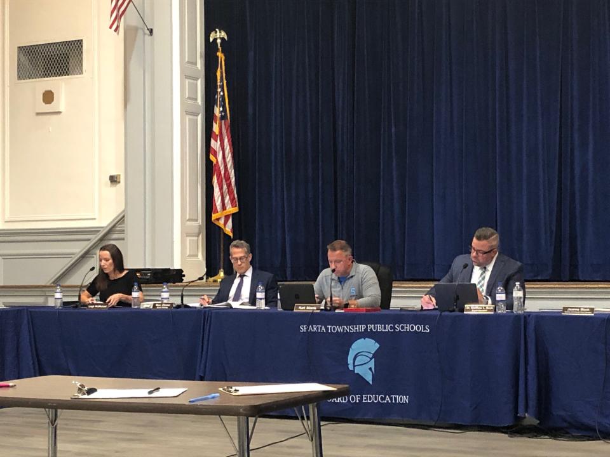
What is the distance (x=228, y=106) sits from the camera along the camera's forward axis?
1021 centimetres

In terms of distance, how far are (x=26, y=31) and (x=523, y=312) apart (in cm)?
798

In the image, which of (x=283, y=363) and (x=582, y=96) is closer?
(x=283, y=363)

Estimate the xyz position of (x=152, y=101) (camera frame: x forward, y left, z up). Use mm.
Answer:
(9930, 1635, 1368)

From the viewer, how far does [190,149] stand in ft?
32.7

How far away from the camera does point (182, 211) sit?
984 centimetres

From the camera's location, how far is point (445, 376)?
5422 mm

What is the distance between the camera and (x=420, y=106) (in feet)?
31.8

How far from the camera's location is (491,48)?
9.37 metres

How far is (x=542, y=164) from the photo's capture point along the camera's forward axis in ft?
29.8

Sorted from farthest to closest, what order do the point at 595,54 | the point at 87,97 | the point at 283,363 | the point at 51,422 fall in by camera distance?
the point at 87,97, the point at 595,54, the point at 283,363, the point at 51,422

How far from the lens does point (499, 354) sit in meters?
5.27

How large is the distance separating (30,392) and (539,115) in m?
6.86

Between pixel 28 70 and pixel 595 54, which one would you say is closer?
pixel 595 54

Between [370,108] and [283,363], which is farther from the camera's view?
[370,108]

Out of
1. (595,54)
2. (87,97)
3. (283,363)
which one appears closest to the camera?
(283,363)

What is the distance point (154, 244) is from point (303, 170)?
183cm

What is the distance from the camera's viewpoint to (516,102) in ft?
30.3

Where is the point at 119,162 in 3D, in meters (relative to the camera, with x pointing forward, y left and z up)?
(10.69, 2.15, 0.76)

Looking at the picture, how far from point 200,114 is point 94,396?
7.21 m

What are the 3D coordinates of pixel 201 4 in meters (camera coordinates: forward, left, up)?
(10.16, 1.14, 2.46)

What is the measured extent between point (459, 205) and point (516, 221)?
0.62m

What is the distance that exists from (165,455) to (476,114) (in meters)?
5.68
